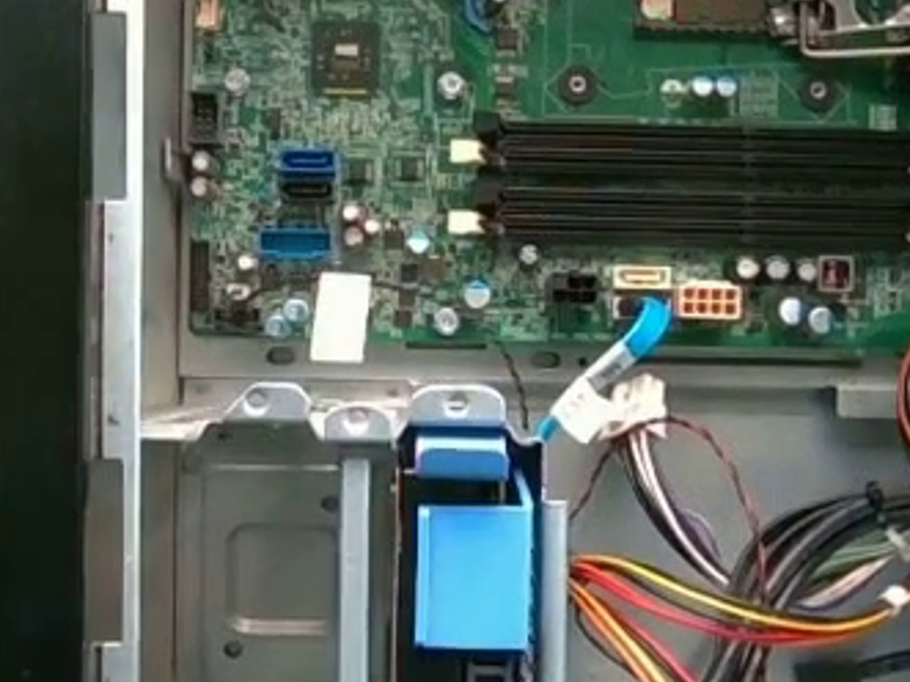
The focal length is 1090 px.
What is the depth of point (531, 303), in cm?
33.2
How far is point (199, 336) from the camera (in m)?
0.34
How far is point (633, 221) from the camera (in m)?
0.33
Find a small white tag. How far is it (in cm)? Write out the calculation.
Position in the image: (342, 314)
Edge pixels: (335, 363), (345, 272)
Size in pixels = sqrt((345 - 335)^2 + (363 - 272)^2) = 92 px
Actual size ≈ 2.4 cm
Depth = focal length * actual size / size in pixels = 1090 * 2.4 / 92 = 28.4 cm
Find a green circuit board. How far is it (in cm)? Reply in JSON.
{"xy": [633, 48], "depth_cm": 33.2}
